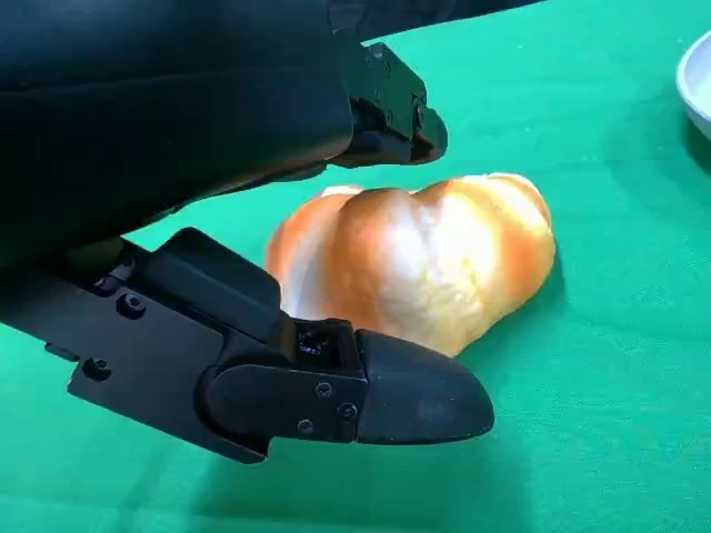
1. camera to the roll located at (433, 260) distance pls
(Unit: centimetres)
15.0 cm.
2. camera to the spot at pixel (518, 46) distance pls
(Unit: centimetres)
35.1 cm.
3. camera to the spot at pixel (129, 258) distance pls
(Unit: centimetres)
8.0 cm.
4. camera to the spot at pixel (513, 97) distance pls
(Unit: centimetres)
29.5 cm.
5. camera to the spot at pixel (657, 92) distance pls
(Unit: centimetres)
24.9 cm.
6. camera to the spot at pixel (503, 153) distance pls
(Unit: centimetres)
25.1 cm.
